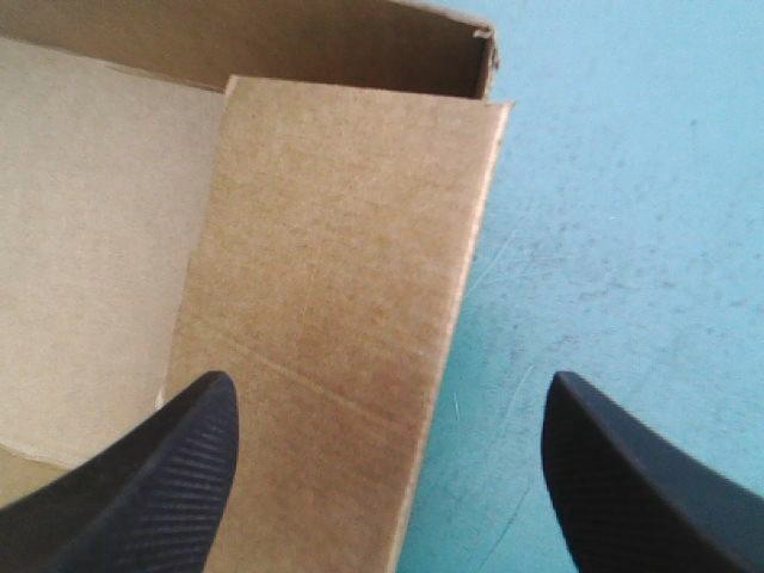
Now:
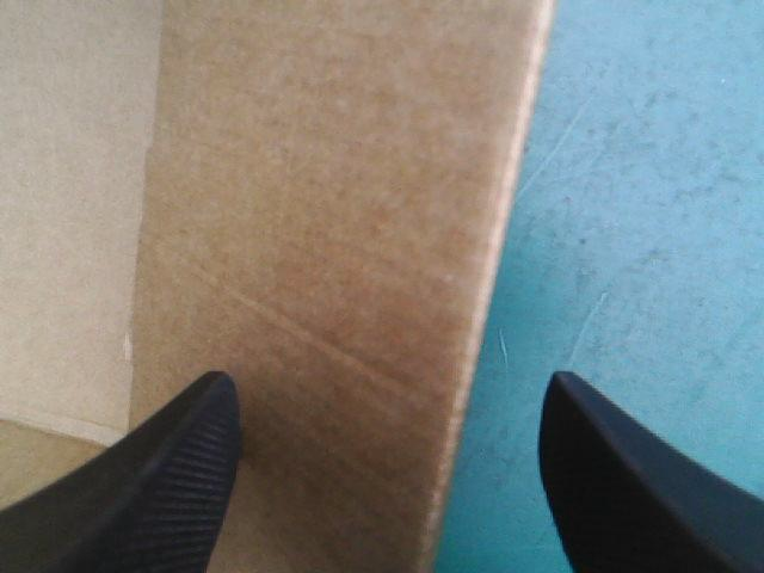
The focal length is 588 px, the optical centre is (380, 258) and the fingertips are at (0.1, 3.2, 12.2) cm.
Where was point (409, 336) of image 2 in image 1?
[394, 389]
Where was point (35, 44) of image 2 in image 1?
[101, 160]
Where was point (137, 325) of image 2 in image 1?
[170, 383]
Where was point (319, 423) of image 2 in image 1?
[327, 449]
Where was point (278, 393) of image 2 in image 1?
[296, 430]
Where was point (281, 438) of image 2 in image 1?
[297, 461]
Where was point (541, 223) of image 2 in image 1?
[485, 312]
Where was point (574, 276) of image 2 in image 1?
[509, 352]
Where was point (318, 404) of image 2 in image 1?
[326, 436]
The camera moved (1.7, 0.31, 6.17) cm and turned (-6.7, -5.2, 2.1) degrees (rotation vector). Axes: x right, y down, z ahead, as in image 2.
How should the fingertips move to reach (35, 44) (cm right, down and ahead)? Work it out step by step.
Match in image 1: (101, 160)
Lens distortion: small
Corrected for the turn = (101, 160) rotated by (6.7, 5.2, -2.1) degrees = (153, 102)
Shift in x = 153 - 35 = 118 px
Pixels from centre = 153 - 380 = -227 px
Depth = (focal length * move right - pixels from centre * move ahead) / shift = (588 * 1.7 - (-227) * 6.17) / 118 = (999.6 - (-1400.59)) / 118 = 2400.19 / 118 = 20.3 cm
Right of the camera = (x - centre x) * depth / focal length = (35 - 380) * 20.3 / 588 = -11.9 cm
Down from the camera = (y - centre y) * depth / focal length = (44 - 258) * 20.3 / 588 = -7.4 cm
From the fingertips = (right, down, depth) - fingertips = (-11.9, -7.4, 20.3) - (0.1, 3.2, 12.2) = (-12.0, -10.6, 8.1) cm
Between the fingers? no
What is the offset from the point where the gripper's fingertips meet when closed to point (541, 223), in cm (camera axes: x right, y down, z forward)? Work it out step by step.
Match in image 1: (485, 312)
Lens distortion: small
Corrected for the turn = (485, 312) rotated by (6.7, 5.2, -2.1) degrees = (541, 239)
Shift in y = 239 - 223 = 16 px
Pixels from centre = 239 - 258 = -19 px
Depth = (focal length * move down - pixels from centre * move ahead) / shift = (588 * 0.31 - (-19) * 6.17) / 16 = (182.28 - (-117.23)) / 16 = 299.51 / 16 = 18.7 cm
Right of the camera = (x - centre x) * depth / focal length = (541 - 380) * 18.7 / 588 = 5.1 cm
Down from the camera = (y - centre y) * depth / focal length = (223 - 258) * 18.7 / 588 = -1.1 cm
From the fingertips = (right, down, depth) - fingertips = (5.1, -1.1, 18.7) - (0.1, 3.2, 12.2) = (5.0, -4.3, 6.5) cm
Between the fingers? no
